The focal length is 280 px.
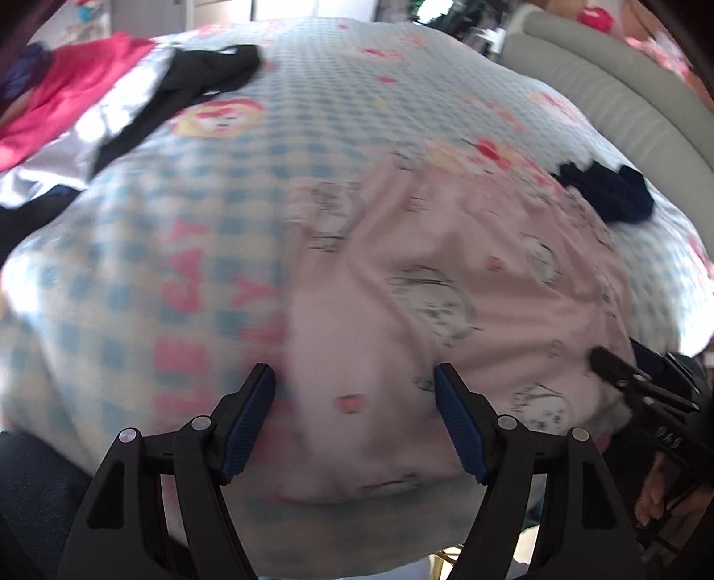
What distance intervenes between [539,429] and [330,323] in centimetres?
11.7

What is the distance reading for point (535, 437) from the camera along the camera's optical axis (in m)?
0.065

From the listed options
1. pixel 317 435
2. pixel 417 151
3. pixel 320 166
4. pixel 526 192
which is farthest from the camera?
pixel 417 151

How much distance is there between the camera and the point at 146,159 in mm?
169

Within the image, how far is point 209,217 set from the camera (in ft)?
0.468

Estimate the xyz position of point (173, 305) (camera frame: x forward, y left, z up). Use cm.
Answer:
(11.1, 8.3, -0.5)

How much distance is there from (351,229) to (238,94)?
1.040 ft

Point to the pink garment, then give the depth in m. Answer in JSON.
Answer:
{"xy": [423, 312], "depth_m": 0.112}

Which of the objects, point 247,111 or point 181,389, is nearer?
point 181,389

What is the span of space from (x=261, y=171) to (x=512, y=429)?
0.661 feet

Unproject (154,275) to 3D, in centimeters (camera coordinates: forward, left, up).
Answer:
(11.5, 9.9, 1.0)

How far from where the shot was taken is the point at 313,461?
0.293ft

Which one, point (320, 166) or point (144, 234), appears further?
point (320, 166)

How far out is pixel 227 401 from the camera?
0.272 ft

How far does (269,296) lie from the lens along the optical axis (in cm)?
12.5

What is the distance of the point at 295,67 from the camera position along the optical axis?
0.376m

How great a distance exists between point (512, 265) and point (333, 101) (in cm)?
28.6

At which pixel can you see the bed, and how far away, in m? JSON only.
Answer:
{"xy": [334, 89], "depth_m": 0.306}

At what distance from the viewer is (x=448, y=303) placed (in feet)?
0.379
